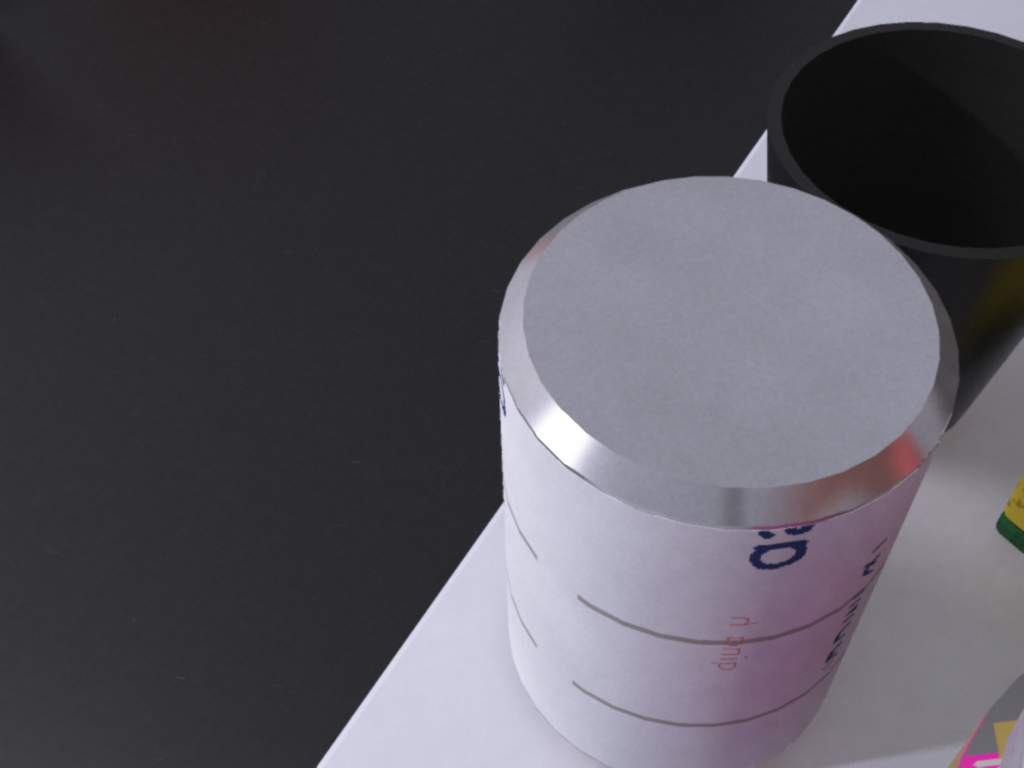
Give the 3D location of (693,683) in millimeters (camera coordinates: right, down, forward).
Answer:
(32, 53, 216)

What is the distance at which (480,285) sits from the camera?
1388 mm

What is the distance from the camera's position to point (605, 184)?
1.489 metres

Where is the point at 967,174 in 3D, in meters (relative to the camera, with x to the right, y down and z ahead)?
(0.115, -0.053, 0.307)

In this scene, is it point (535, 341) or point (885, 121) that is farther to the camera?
point (885, 121)

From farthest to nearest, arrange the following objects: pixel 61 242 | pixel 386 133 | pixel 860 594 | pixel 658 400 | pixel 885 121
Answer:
pixel 386 133 > pixel 61 242 > pixel 885 121 > pixel 860 594 > pixel 658 400

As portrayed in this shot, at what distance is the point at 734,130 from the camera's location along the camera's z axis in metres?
1.548

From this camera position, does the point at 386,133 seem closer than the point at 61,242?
No

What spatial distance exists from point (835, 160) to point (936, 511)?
9.1 centimetres

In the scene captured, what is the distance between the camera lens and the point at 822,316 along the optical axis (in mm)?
194

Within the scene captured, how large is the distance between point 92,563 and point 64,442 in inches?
6.14

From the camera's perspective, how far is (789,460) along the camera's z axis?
17.7 cm

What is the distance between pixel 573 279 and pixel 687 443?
37mm

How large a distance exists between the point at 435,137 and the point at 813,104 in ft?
4.244

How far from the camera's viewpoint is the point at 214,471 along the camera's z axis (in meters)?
1.234

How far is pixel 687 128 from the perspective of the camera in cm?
155.2

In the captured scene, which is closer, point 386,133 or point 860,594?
point 860,594

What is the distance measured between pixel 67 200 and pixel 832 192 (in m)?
1.341

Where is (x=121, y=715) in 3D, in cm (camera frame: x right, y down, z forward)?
(-34.5, 29.3, 107.3)

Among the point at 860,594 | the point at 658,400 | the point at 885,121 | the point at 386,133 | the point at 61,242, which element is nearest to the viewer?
the point at 658,400

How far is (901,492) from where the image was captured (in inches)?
7.23

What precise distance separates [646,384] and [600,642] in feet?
0.181

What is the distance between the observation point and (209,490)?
1220 millimetres
